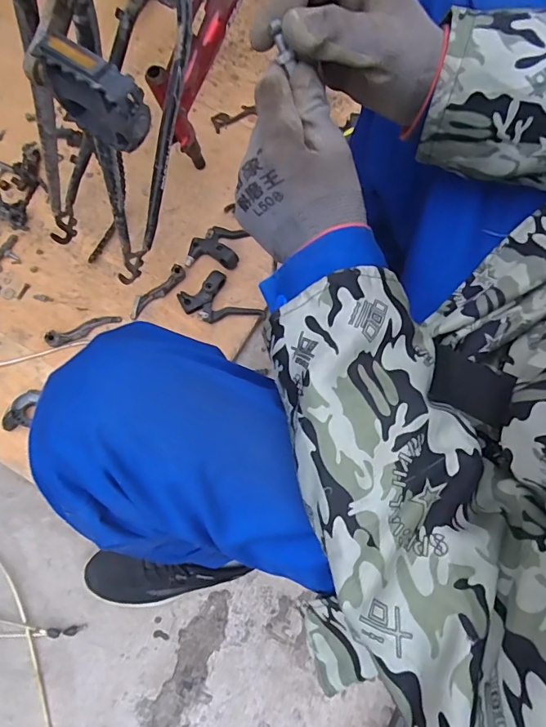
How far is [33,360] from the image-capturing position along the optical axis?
75.6 centimetres

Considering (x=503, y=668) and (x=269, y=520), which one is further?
(x=269, y=520)

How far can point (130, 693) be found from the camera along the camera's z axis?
0.633 metres

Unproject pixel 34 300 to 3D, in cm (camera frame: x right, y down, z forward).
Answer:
(-41.1, -10.9, 79.0)

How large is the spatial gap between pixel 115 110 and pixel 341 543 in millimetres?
362

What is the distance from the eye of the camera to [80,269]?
80.5 centimetres

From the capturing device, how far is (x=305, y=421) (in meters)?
0.263

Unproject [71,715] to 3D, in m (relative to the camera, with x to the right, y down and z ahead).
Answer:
(-0.275, 0.482, 0.625)

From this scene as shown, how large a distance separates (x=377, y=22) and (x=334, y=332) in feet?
0.654

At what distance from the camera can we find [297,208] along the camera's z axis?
304mm

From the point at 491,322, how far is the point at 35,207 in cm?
80.9

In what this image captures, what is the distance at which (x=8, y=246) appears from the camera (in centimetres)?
80.3

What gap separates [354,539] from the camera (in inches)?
9.38

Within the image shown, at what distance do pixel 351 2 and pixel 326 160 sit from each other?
0.325ft

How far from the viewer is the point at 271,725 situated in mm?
624

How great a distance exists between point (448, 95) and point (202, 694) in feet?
2.464

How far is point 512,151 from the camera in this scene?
1.102ft

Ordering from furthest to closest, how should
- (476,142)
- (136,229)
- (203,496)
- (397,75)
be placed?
(136,229) → (476,142) → (397,75) → (203,496)

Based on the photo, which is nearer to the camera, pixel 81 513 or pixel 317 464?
pixel 317 464

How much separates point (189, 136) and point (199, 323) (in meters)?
0.314

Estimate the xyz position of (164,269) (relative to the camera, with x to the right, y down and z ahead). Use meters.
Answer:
(-0.190, -0.166, 0.803)

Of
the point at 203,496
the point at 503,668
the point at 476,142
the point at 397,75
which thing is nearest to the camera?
the point at 503,668

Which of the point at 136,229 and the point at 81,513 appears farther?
the point at 136,229
